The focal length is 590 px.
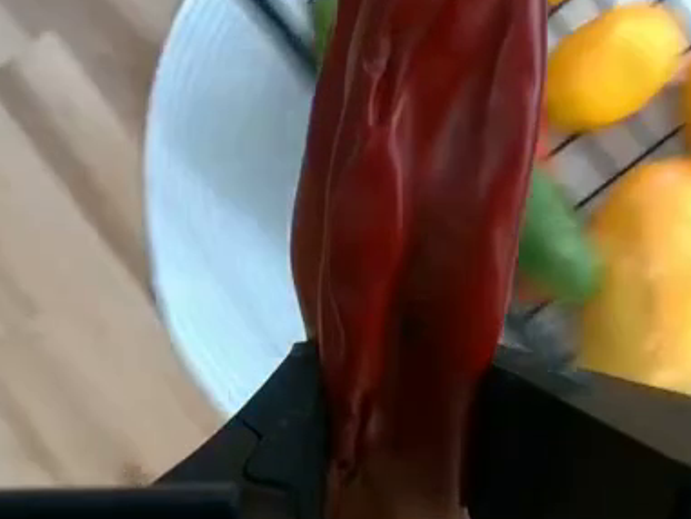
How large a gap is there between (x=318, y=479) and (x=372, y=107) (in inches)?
1.98

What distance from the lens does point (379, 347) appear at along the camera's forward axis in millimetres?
84

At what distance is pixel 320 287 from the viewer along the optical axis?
0.287 feet

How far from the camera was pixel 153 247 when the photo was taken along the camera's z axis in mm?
307

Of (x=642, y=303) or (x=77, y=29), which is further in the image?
(x=77, y=29)

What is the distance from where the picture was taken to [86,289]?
0.306 m

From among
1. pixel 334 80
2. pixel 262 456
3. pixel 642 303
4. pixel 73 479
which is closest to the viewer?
pixel 262 456

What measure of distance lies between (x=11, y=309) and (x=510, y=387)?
0.996ft

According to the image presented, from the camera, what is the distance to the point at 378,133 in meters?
0.080

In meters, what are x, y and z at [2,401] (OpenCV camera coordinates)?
(-0.183, 0.076, 0.303)

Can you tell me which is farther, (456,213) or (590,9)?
(590,9)

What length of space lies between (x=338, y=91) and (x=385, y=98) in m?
0.011

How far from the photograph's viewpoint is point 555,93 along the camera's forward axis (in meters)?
0.270

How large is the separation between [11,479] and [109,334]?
9.3cm

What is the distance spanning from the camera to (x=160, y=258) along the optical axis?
30.6 centimetres

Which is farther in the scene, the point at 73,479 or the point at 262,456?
the point at 73,479

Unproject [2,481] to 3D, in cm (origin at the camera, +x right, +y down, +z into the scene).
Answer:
(-18.3, 11.8, 30.1)

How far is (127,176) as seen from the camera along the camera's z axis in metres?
0.308

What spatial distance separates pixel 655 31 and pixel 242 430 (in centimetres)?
27.1

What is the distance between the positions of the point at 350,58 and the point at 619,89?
0.215m

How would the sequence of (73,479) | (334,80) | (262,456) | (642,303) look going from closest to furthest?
(262,456), (334,80), (642,303), (73,479)

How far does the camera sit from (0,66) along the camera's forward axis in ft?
1.016

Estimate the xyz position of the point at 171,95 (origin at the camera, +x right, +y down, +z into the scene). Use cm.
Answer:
(-9.3, -8.7, 31.0)
